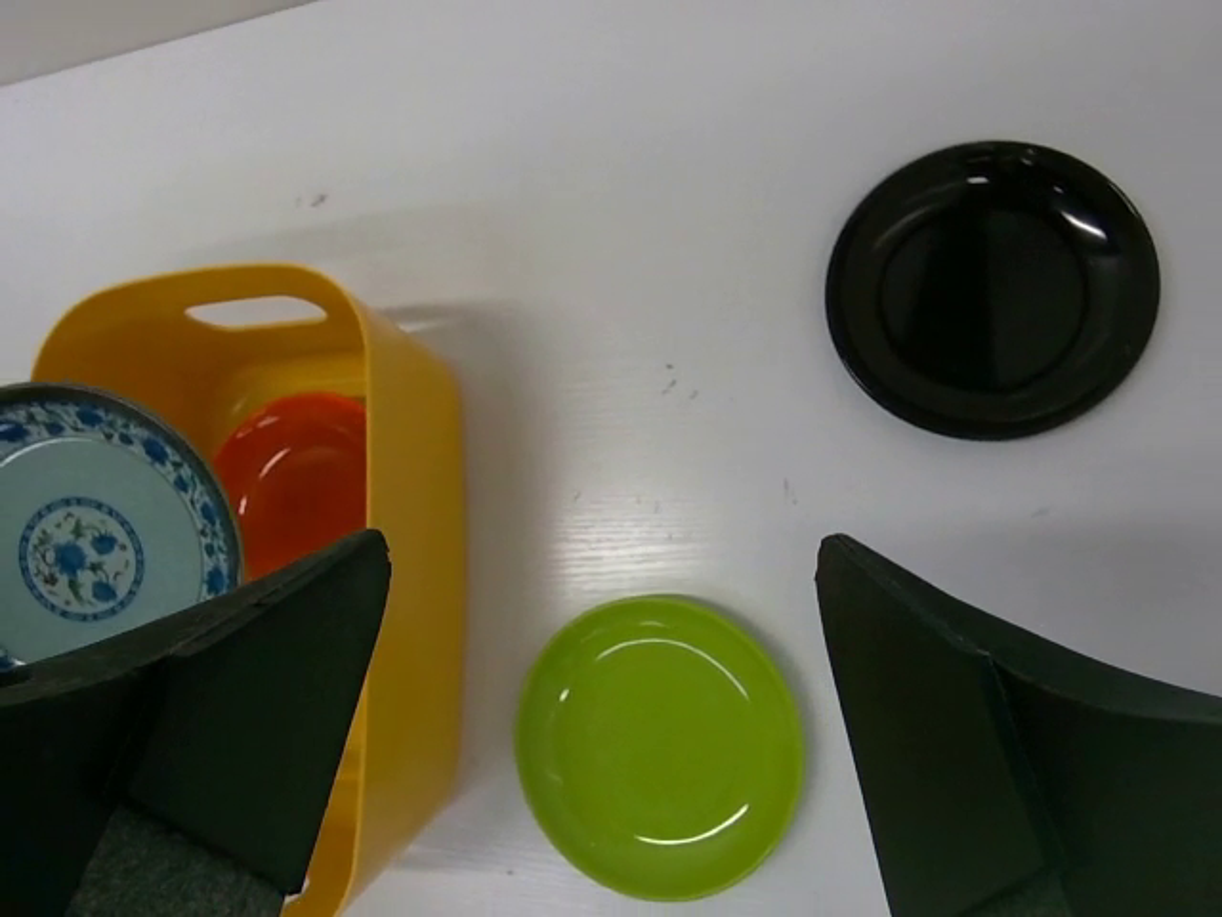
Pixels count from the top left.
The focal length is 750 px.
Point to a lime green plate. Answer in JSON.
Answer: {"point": [661, 747]}
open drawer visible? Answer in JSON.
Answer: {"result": false}
